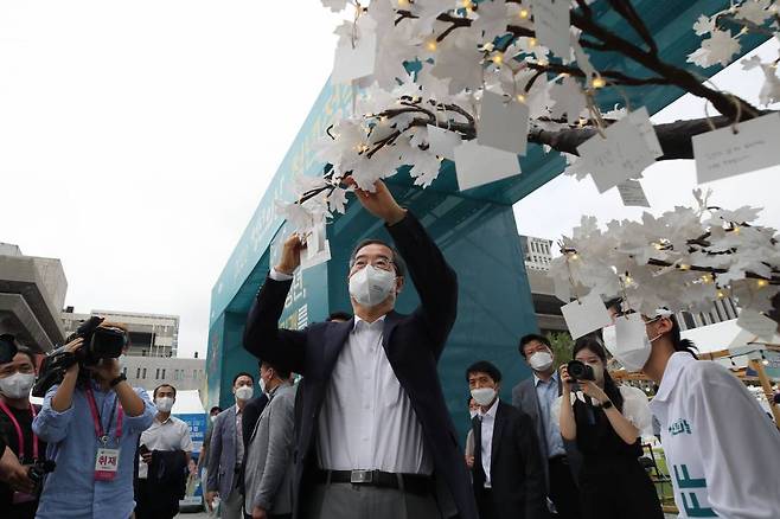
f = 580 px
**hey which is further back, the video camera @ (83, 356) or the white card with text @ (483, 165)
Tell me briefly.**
The more distant is the video camera.

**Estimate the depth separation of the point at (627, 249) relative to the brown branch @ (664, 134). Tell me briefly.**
Roughly 21.0cm farther from the camera.

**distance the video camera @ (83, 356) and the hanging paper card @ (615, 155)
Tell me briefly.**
Close to 201.3cm.

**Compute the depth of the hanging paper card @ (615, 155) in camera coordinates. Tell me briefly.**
Its depth is about 94.0cm.

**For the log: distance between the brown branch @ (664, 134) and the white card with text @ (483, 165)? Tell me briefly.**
That's roughly 33.9cm.

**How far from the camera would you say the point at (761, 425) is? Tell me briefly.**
The camera is 131.4cm from the point at (761, 425).

